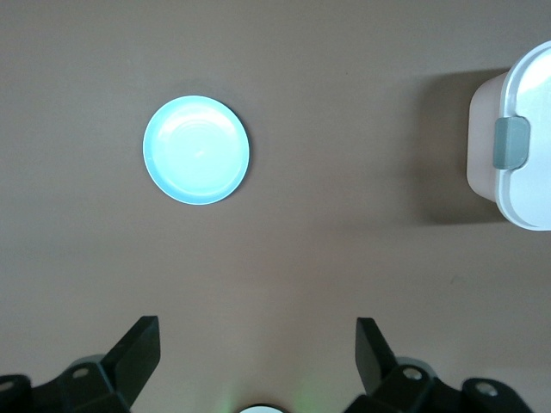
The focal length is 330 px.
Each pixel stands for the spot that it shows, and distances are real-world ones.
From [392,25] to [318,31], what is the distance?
0.387 ft

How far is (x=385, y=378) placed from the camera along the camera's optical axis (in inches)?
4.28

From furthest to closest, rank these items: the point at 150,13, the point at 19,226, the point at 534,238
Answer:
the point at 19,226 → the point at 534,238 → the point at 150,13

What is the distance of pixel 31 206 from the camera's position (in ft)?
2.05

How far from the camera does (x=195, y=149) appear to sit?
0.58 m

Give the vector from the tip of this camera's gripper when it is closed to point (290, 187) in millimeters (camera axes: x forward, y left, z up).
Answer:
(429, -32, 103)

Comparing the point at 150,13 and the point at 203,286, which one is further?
the point at 203,286

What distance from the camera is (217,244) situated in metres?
0.62

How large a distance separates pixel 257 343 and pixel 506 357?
487mm

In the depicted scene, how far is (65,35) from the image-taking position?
55.5 centimetres

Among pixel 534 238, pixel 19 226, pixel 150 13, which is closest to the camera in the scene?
pixel 150 13

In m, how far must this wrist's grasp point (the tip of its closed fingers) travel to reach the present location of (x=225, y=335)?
0.54

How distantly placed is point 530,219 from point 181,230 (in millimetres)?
545

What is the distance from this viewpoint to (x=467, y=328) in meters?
0.64

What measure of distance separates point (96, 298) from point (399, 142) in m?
0.65

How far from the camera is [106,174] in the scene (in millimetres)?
604

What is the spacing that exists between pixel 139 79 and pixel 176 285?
37.9 cm

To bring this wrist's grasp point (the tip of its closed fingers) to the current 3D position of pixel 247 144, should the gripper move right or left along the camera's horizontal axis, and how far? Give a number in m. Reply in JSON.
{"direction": "left", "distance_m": 0.042}

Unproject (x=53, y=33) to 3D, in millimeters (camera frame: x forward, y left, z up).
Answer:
(556, 377, 296)

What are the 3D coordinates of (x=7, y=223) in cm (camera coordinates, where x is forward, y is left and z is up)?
(63.3, 51.9, -2.5)

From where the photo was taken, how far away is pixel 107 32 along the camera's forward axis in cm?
55.1

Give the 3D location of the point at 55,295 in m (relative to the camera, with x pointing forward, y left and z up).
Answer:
(0.662, 0.446, -0.171)

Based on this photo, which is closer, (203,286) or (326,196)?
(326,196)

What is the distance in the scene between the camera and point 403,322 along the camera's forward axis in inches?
25.18

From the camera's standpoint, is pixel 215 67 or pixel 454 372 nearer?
pixel 215 67

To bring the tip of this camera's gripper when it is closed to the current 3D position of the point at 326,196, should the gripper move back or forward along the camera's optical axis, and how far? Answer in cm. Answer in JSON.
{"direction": "forward", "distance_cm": 42.9}

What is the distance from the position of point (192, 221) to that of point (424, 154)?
42.8 centimetres
